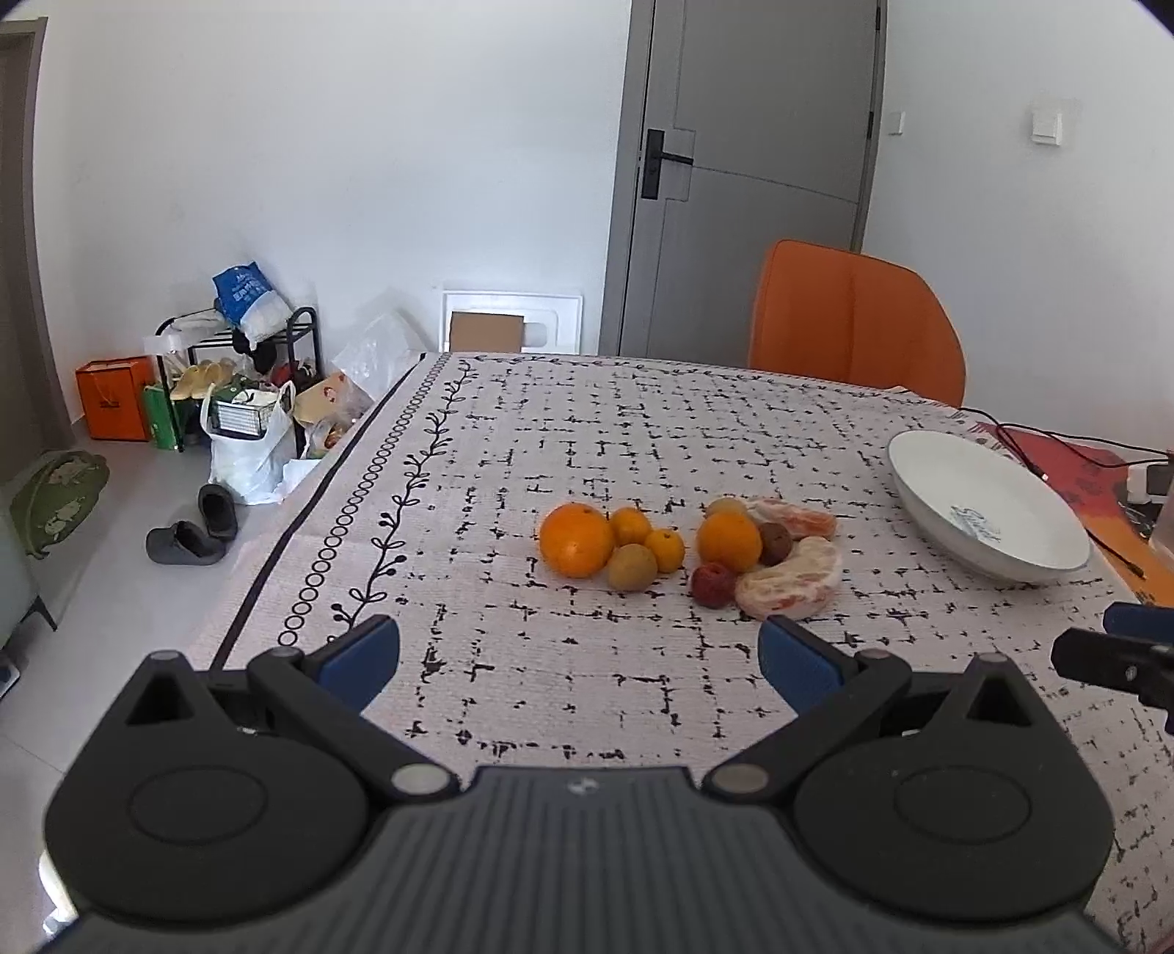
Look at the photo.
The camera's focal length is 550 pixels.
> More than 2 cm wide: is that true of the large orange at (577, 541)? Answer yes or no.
yes
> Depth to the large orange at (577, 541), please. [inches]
11 in
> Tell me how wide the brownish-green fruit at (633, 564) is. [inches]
1 in
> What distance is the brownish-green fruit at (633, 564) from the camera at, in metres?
0.28 m
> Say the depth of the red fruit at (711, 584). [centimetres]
28 cm
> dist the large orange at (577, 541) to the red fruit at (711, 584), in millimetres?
74 mm
